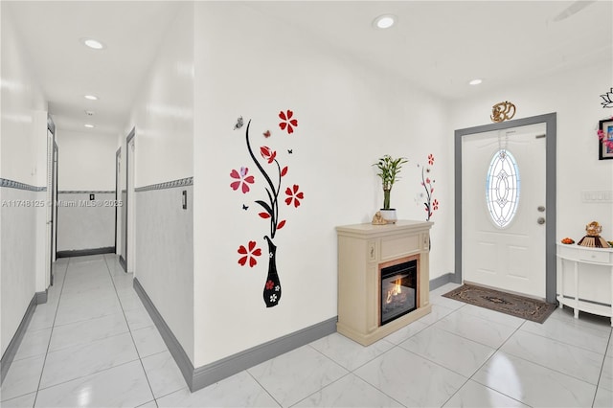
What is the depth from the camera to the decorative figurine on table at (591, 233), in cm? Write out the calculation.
Edges: (576, 244), (609, 244)
Physical span parallel to the image plane ≈ 33.2 cm
Span in pixels = 609 − 576 = 33 px
Focal length ≈ 290 px
Depth = focal length × physical span / span in pixels = 290 × 33.2 / 33 = 291.8 cm
